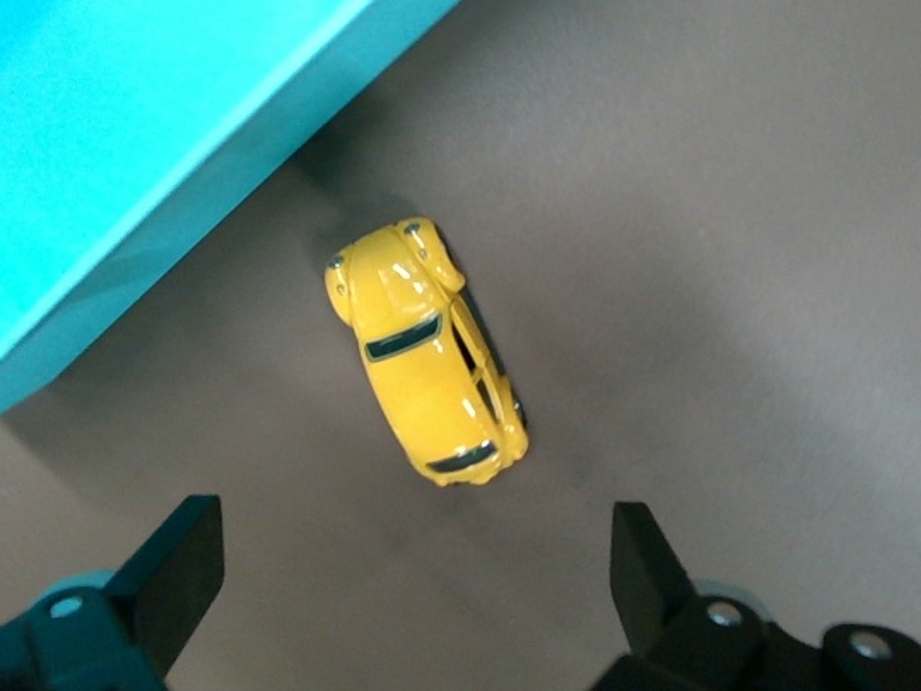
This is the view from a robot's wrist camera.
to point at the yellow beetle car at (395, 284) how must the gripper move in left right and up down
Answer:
left: 1.3 cm / up: 5.7 cm
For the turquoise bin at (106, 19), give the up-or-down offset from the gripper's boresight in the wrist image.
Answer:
up: 15.6 cm
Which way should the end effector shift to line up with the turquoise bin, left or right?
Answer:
left
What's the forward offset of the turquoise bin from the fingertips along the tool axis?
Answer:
about 9.8 cm
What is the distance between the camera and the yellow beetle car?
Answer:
about 23.8 cm
